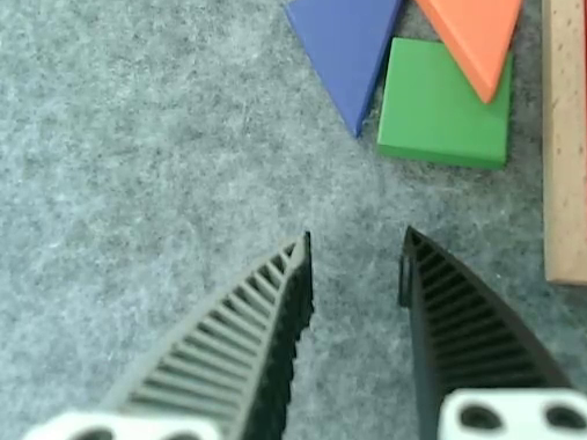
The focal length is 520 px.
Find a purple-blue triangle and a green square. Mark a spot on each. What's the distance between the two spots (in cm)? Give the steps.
Purple-blue triangle: at (343, 20), depth ≈ 15.0 cm
Green square: at (435, 121), depth ≈ 14.0 cm
Offset across the image ≈ 3.9 cm
Depth offset = 15.0 - 14.0 = 1.0 cm
Total distance = sqrt(offset across the image^2 + depth offset^2) = sqrt(3.9^2 + 1.0^2) = 4.0 cm
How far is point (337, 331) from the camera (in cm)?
13.8
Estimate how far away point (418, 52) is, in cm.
14.6
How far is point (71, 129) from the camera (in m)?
0.155
